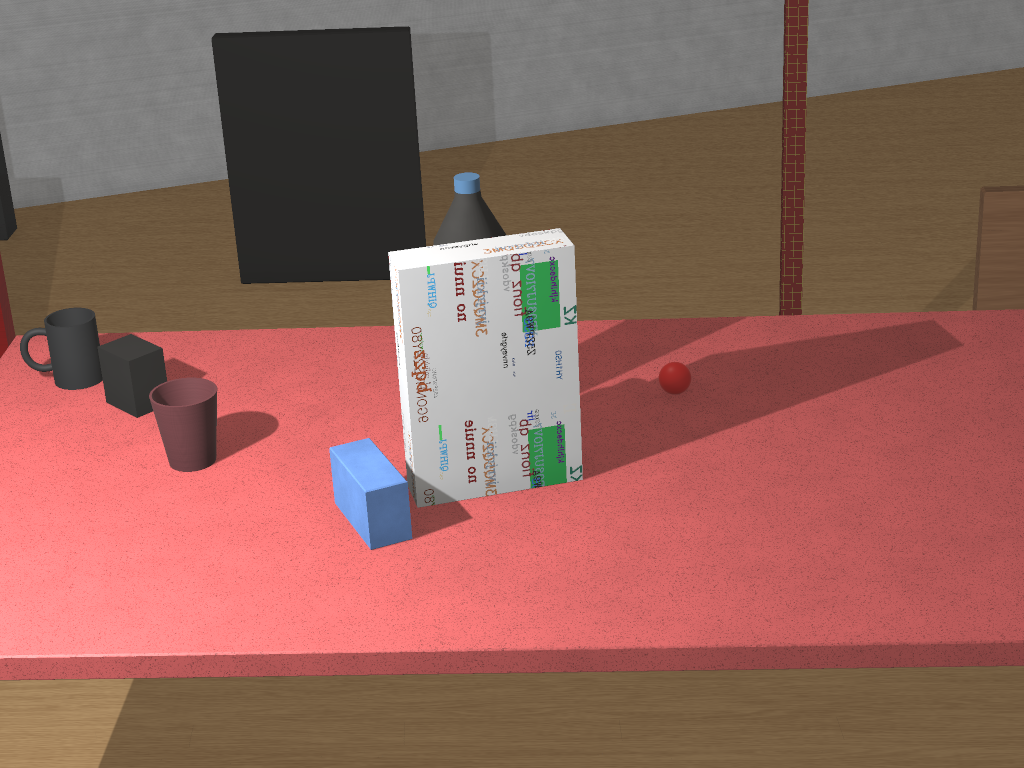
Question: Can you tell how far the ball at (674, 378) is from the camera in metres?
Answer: 2.26 m

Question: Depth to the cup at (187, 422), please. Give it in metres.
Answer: 2.12 m

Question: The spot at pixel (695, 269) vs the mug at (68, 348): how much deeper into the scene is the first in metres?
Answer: 2.36 m

